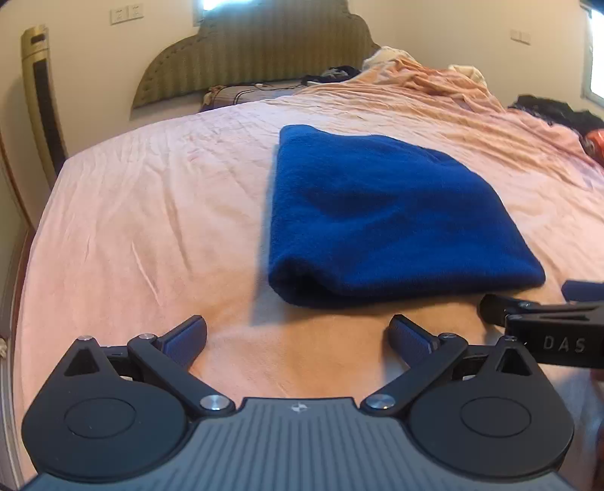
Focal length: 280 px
Question: Could you figure out which of the spot at <497, 172> and the blue knitted garment at pixel <380, 211> is farther away?
Answer: the spot at <497, 172>

Question: Estimate the camera's range to the headboard at pixel <256, 49>.
Answer: 1.317 metres

Question: Tell me the distance between the pink bedsheet at pixel <150, 211> and the spot at <318, 365>.
Answer: 0.202 metres

Question: Depth estimate for the pink bedsheet at pixel <150, 211>, please.
Answer: 0.234 metres

Question: What is the range offset of the spot at <367, 117> behind the spot at <388, 306>?
Answer: 0.377 metres

Question: What's the camera depth reading for the spot at <130, 75>?
Answer: 1.016 metres

Question: distance from camera to the spot at <509, 109>?
Answer: 0.673 metres

